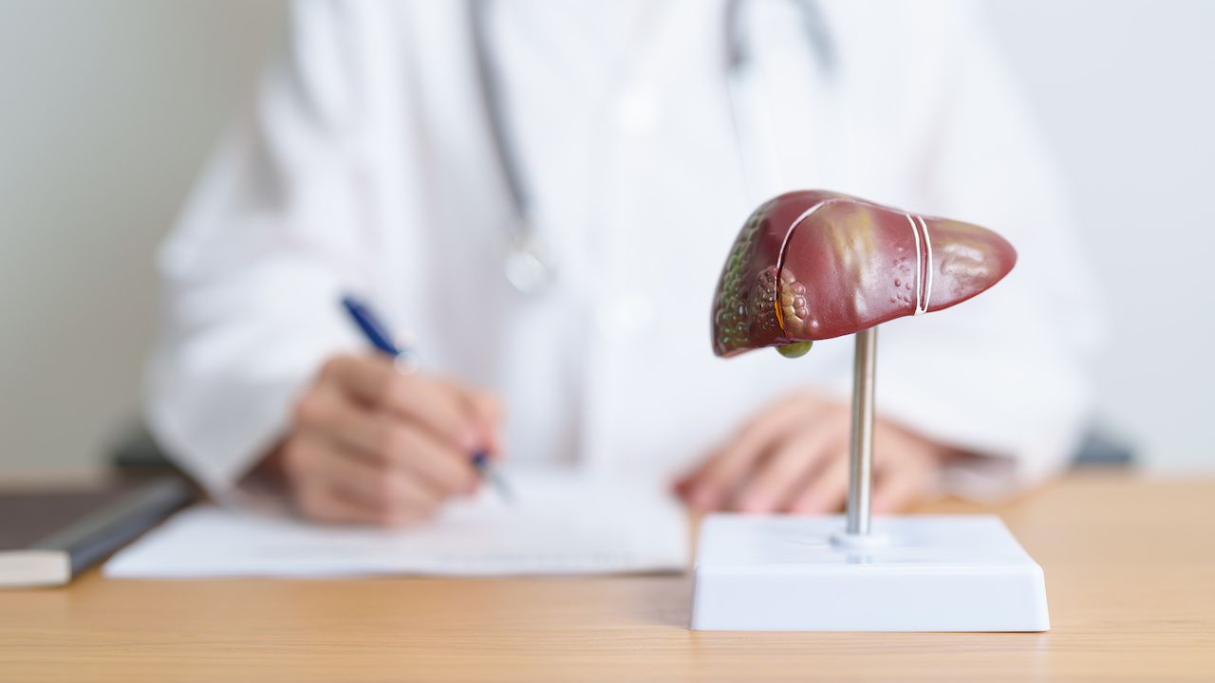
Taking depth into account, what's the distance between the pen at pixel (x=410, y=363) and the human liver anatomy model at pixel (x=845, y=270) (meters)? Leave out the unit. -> 0.337
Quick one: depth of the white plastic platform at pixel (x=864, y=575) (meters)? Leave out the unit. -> 0.619
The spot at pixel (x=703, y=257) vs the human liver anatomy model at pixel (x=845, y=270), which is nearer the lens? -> human liver anatomy model at pixel (x=845, y=270)
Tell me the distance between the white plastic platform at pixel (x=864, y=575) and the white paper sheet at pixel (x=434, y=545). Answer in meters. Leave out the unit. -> 0.236
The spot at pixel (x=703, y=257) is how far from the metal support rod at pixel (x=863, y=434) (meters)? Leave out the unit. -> 0.388
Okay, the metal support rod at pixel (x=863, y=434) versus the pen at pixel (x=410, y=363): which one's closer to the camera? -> metal support rod
